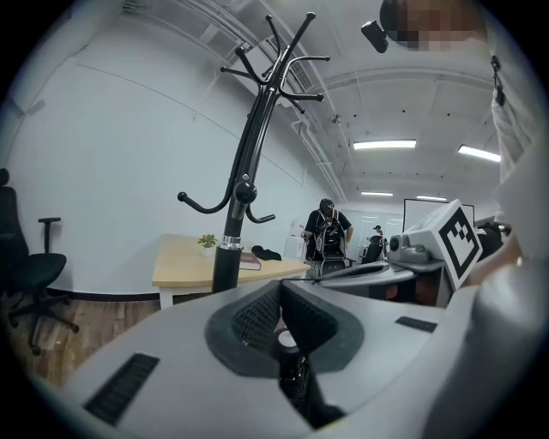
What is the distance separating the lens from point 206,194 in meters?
1.35

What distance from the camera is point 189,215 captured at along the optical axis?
3.987 ft

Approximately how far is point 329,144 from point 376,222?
11.323 feet

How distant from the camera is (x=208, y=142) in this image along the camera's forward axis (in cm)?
127.1

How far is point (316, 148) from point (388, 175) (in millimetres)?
3202

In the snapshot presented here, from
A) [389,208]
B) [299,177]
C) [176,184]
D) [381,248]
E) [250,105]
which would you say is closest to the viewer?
[176,184]

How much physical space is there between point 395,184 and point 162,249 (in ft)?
20.71

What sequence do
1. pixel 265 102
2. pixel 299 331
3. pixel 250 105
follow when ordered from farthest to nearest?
1. pixel 250 105
2. pixel 265 102
3. pixel 299 331

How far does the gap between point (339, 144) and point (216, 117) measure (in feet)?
10.21

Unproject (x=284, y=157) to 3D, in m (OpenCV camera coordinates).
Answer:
(0.151, -1.215, 2.423)

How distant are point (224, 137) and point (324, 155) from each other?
2.12 meters

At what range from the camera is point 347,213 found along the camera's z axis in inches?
199.06

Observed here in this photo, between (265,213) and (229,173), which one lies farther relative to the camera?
(265,213)

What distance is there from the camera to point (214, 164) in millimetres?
1381

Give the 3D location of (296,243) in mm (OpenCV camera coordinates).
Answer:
(406, 530, 2631)

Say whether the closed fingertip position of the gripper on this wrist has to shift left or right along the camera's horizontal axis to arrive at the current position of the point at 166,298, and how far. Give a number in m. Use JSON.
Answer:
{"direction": "left", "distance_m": 0.421}

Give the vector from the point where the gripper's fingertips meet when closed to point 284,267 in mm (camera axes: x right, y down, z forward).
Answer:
(45, 284, 752)

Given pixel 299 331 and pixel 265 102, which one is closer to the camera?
pixel 299 331

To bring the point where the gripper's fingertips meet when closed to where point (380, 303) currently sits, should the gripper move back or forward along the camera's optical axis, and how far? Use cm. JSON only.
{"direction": "back", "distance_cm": 6.2}

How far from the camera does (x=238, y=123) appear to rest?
1543 millimetres

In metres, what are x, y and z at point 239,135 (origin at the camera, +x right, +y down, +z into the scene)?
(-0.514, -1.151, 1.588)

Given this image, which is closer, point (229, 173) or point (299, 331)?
point (299, 331)

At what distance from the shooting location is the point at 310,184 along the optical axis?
135.76 inches

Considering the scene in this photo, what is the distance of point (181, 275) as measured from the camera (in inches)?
16.83

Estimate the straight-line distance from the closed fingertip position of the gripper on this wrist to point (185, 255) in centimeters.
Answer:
79.9

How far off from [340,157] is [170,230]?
4.38m

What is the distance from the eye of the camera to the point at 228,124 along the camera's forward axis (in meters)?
1.43
